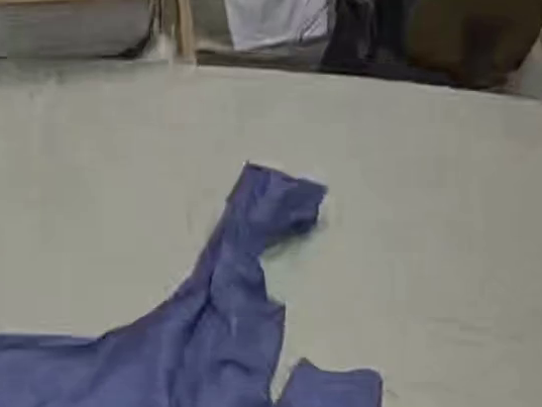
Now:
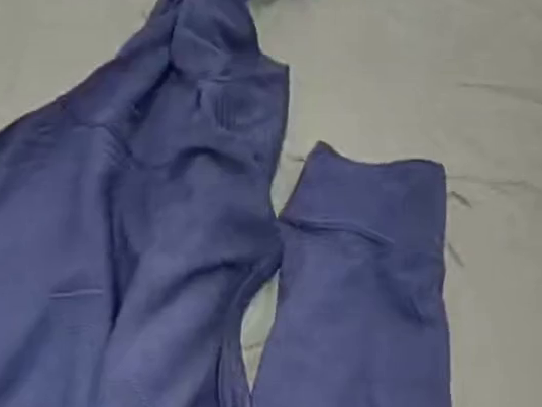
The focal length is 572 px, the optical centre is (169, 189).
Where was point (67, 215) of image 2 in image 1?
[142, 395]
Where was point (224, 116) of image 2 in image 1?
[243, 339]
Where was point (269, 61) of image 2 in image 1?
[273, 302]
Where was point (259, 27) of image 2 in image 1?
[267, 276]
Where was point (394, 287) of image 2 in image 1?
out of view
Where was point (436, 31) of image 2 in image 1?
[391, 278]
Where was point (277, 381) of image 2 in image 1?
out of view
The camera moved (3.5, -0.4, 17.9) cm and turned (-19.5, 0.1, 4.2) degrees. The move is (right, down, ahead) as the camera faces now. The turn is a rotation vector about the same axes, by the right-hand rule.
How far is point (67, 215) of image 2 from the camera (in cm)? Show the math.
Match in image 1: (142, 395)
Lens distortion: too large to triangulate
Depth ≈ 27.9 cm
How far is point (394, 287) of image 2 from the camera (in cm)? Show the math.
Match in image 1: out of view, so can't triangulate
Depth ≈ 24.6 cm
